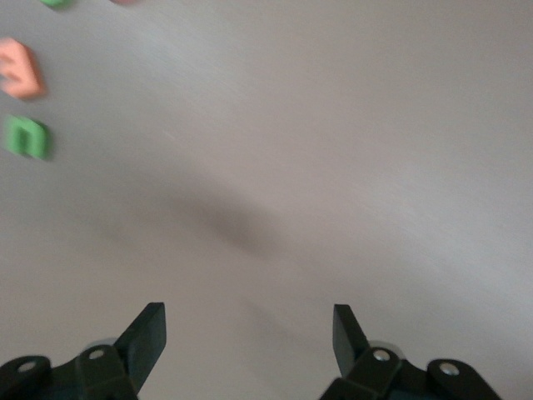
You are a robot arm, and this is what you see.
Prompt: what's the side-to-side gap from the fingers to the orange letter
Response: 151 millimetres to the left, roughly.

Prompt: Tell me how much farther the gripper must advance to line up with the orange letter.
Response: 57 millimetres forward.

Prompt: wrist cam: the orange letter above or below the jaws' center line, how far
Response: That's 136 millimetres up, gripper frame.

